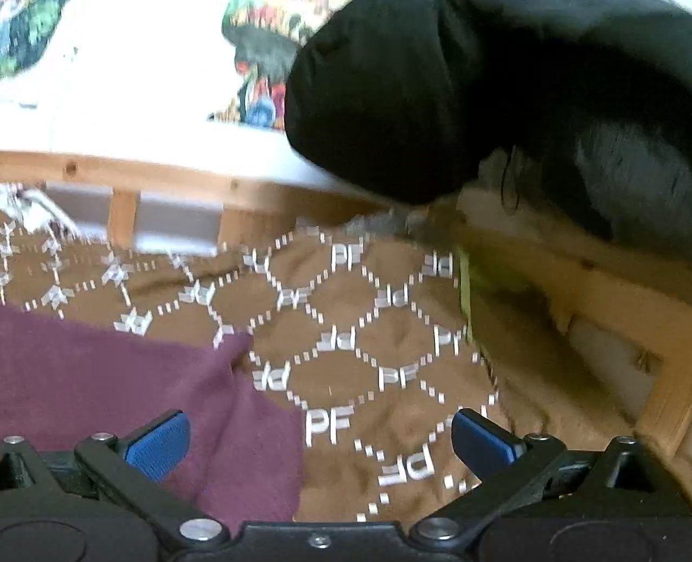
Between the black garment near (506, 65) and point (303, 219), the one lying at greater depth is point (303, 219).
The Euclidean distance from the rail near (642, 321) to point (178, 65) measures 76 centimetres.
The estimated distance from the black garment near (506, 65) to point (87, 379) is 46 centimetres.
Looking through the camera, point (111, 103) is about 59 centimetres away.
Subtracting the depth of the rail near (642, 321) from that of point (178, 65) gives 31 centimetres.
Of point (87, 379) and point (124, 283), the more remote from the camera is point (124, 283).
The distance separating point (124, 283) and point (258, 380) is roughly 19 centimetres.
